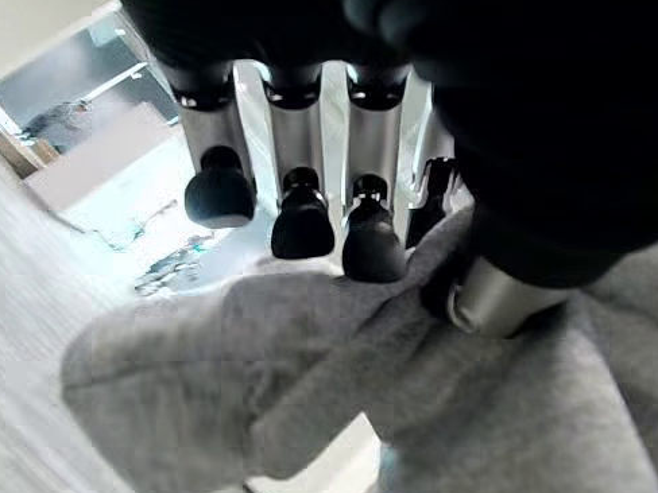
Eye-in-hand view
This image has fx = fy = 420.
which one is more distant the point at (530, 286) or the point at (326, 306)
The point at (326, 306).
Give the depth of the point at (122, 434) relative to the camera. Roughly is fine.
About 11 centimetres from the camera.
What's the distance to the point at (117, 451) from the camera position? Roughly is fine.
Approximately 11 centimetres.
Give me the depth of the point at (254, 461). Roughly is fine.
Around 10 centimetres.
